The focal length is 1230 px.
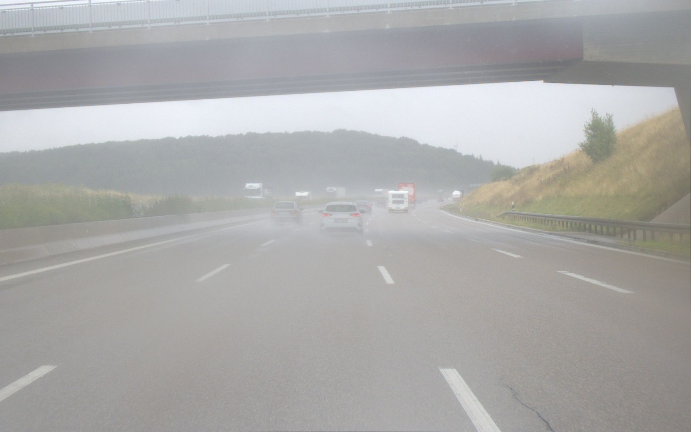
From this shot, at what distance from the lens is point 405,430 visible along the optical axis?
8.07 metres

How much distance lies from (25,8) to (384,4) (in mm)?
13603

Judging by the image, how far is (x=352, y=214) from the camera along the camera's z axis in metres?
49.2

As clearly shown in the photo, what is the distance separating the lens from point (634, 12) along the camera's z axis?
43.4 meters

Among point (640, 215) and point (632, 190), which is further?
point (632, 190)

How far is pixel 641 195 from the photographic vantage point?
6550cm

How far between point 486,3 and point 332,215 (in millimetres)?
10622

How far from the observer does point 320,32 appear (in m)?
45.0

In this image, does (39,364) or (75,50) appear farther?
(75,50)

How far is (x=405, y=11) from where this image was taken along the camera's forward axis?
1765 inches

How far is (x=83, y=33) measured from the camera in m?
46.2

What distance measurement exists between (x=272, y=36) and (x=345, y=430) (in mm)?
38669

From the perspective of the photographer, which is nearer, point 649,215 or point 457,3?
point 457,3

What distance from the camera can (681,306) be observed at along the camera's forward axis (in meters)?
17.5

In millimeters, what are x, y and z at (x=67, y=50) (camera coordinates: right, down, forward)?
(-10484, -6097, 46857)

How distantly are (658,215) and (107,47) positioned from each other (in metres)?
26.4

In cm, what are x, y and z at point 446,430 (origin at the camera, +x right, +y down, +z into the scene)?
(67, 141, 805)

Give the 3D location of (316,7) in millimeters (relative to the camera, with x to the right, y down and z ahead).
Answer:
(-985, -7448, 45221)

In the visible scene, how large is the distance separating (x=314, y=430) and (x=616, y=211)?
2392 inches

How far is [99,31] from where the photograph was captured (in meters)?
46.2

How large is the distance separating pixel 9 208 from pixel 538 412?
2292 cm

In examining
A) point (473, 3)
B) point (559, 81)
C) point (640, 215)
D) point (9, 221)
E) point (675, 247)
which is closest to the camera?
point (9, 221)

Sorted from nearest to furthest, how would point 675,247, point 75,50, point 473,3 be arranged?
point 675,247, point 473,3, point 75,50
